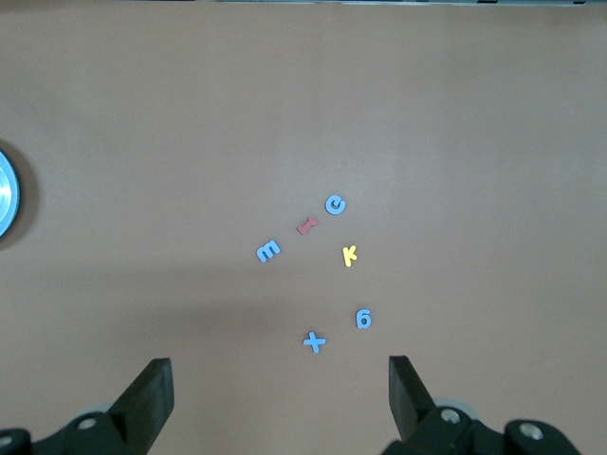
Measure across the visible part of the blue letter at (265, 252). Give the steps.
Real span: about 3.9 cm
Opposite edges: (258, 257), (277, 245)
Span in pixels = sqrt((277 - 258)^2 + (257 - 245)^2) = 22 px
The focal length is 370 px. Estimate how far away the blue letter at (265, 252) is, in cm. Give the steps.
Distance = focal length * real span / span in pixels = 370 * 3.9 / 22 = 65.6 cm
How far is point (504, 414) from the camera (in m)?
0.649
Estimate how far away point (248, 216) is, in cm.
62.7
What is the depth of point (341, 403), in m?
0.642
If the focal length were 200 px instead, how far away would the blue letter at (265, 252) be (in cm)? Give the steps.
Distance = focal length * real span / span in pixels = 200 * 3.9 / 22 = 35.5 cm
